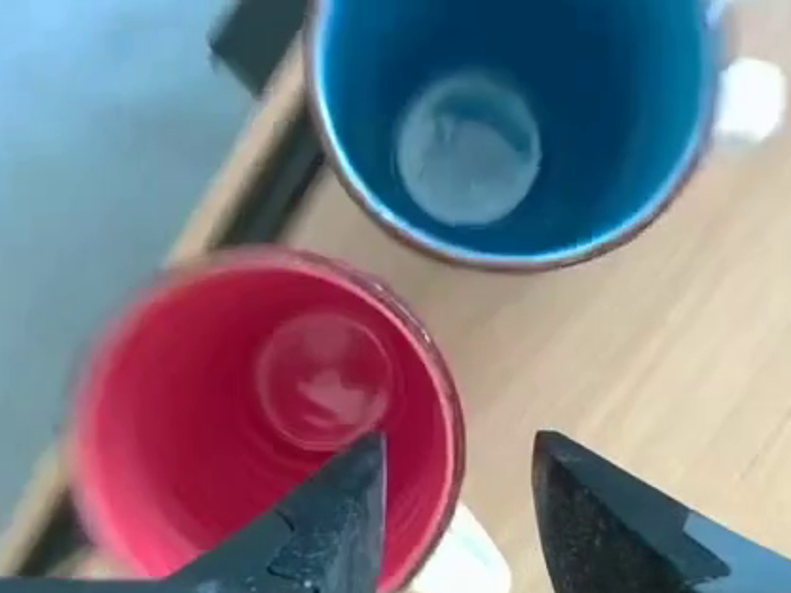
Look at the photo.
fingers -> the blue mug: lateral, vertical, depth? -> The fingertips need to go 3 centimetres right, 6 centimetres up and 14 centimetres forward.
